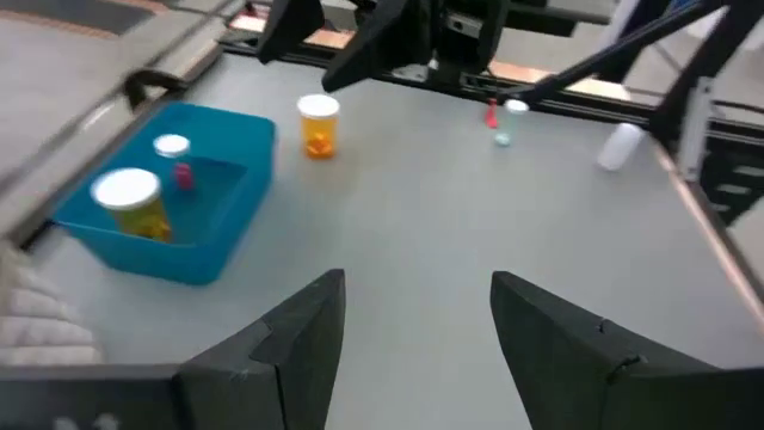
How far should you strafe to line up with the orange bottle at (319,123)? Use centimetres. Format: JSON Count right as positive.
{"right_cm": -8.9}
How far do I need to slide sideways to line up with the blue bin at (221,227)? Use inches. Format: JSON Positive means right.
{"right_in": -5.8}
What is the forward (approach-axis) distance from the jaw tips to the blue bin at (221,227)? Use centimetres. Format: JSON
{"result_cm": 20.2}
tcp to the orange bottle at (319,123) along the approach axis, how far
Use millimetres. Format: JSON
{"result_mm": 366}
